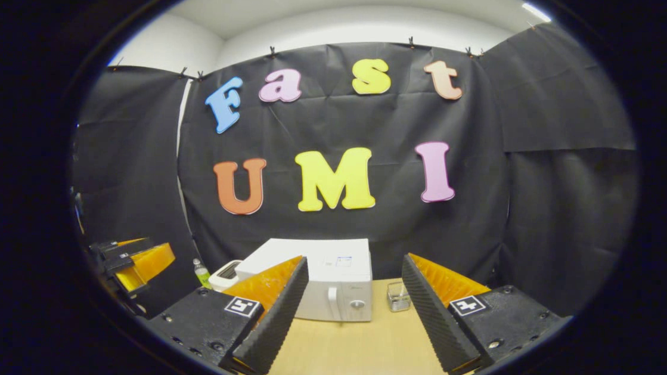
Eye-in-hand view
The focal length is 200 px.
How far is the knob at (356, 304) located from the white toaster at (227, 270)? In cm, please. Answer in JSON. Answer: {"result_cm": 52.0}
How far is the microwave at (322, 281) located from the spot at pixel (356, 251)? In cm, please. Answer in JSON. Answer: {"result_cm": 19.4}
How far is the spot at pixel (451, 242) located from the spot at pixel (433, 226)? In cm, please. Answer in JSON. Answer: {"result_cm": 15.2}
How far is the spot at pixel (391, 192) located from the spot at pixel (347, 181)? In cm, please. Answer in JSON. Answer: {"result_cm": 20.5}
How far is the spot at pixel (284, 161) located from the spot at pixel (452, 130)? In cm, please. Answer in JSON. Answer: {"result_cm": 78.9}
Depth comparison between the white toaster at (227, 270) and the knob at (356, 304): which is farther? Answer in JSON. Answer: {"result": "white toaster"}
